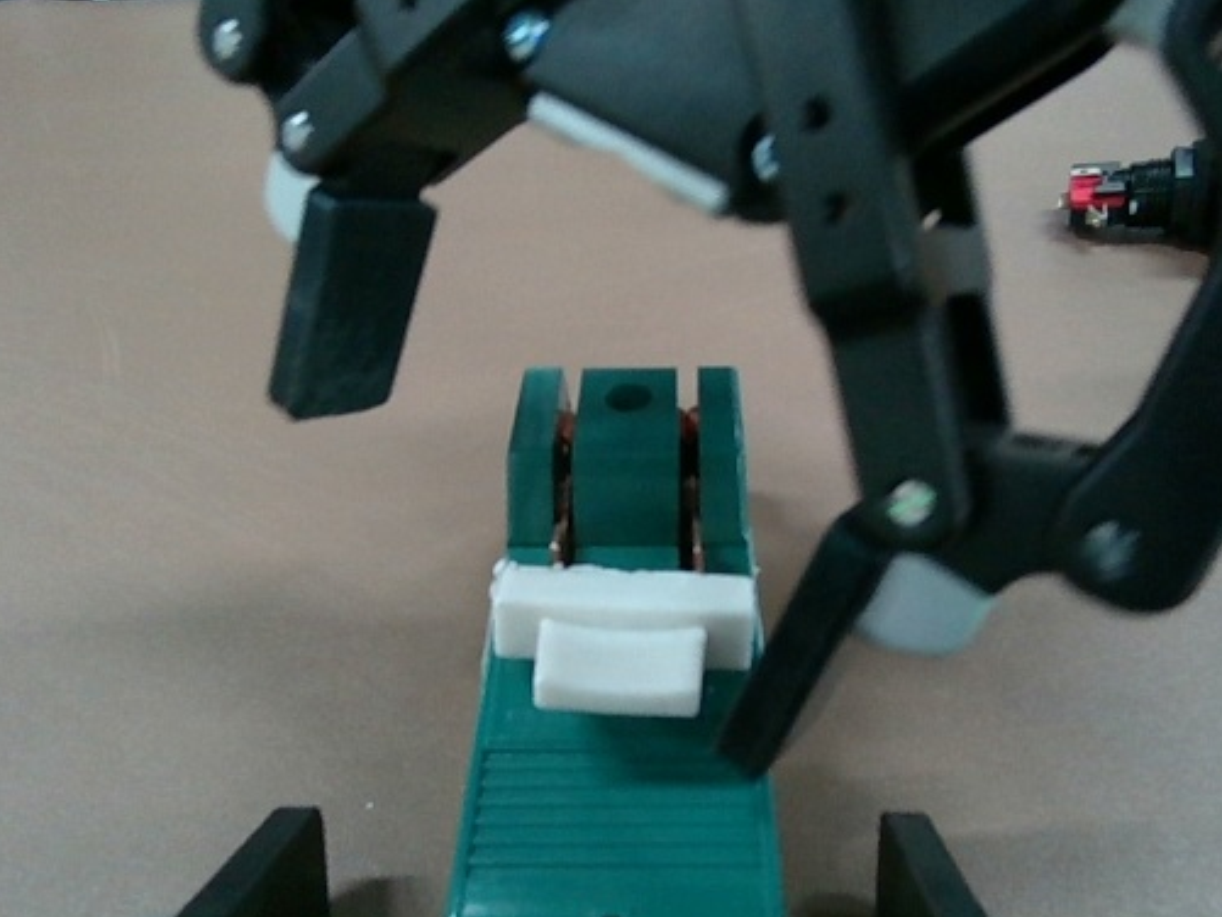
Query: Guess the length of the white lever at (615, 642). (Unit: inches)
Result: around 0.9 inches
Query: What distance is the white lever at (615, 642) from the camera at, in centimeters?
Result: The camera is 13.2 centimeters from the white lever at (615, 642).
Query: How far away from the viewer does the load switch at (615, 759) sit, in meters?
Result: Roughly 0.133 meters from the viewpoint.
